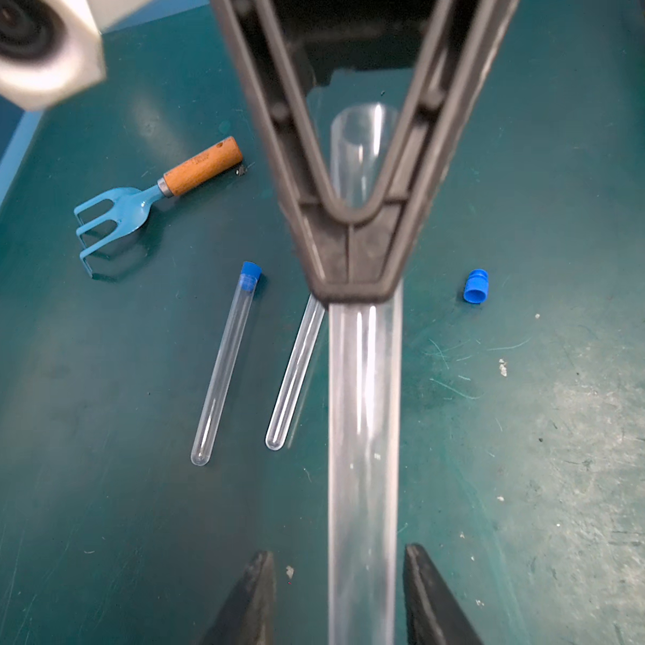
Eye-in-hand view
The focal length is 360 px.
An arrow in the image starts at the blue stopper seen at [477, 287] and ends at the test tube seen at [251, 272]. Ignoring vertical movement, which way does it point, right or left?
left
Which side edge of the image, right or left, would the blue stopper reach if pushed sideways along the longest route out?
left
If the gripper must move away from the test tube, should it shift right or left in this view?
right
